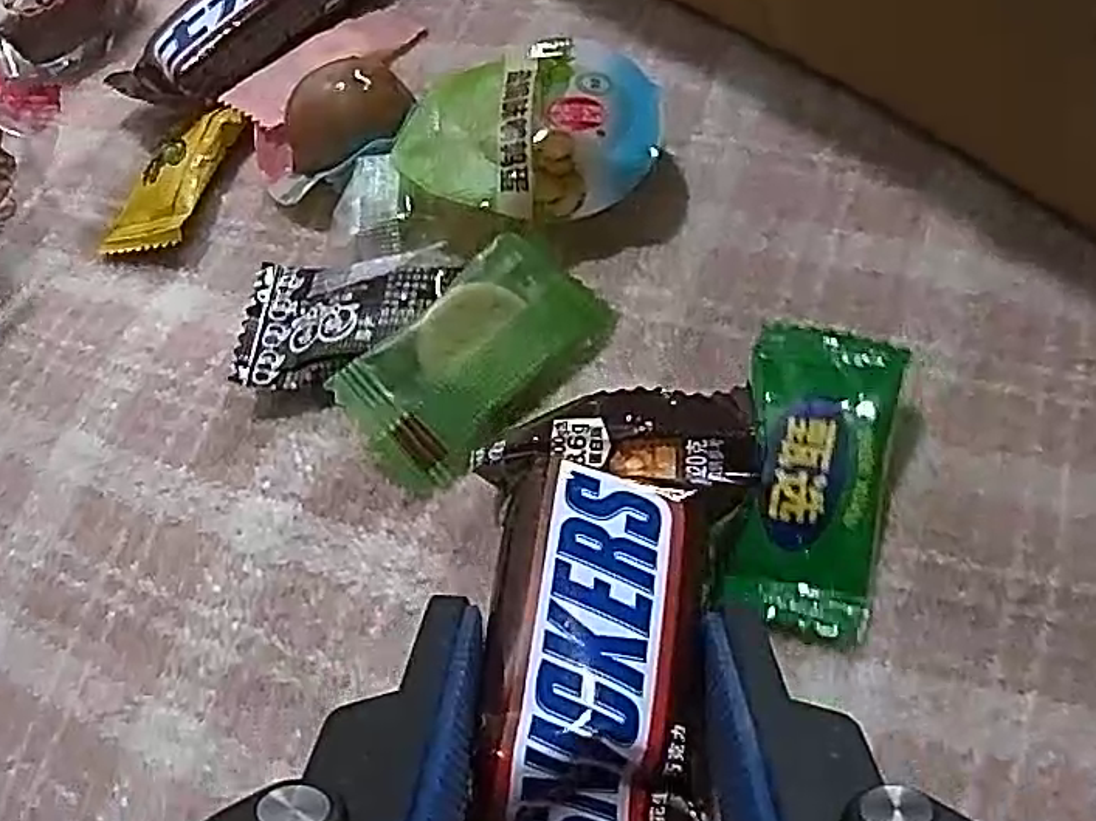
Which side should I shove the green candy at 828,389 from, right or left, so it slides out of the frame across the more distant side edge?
right
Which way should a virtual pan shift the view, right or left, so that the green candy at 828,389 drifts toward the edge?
left
